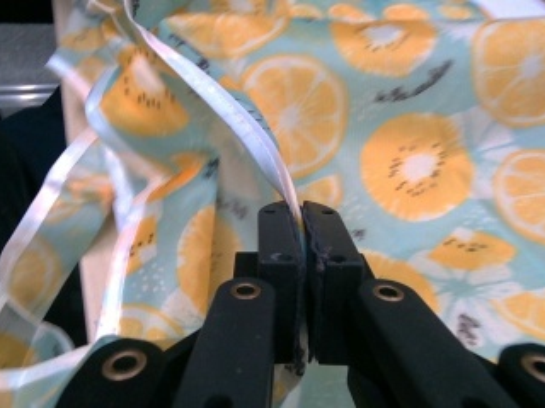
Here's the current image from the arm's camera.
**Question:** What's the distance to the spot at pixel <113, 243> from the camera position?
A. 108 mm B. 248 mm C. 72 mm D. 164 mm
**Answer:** D.

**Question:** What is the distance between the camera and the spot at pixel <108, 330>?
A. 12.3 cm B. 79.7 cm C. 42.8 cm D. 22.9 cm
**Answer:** A.

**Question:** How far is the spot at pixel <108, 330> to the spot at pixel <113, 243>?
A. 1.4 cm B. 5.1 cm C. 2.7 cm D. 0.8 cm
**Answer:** B.

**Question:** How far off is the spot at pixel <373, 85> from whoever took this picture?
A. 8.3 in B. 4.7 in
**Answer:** A.

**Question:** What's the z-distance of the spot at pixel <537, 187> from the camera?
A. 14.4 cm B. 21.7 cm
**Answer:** B.

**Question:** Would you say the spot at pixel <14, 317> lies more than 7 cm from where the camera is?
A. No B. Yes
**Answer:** B.

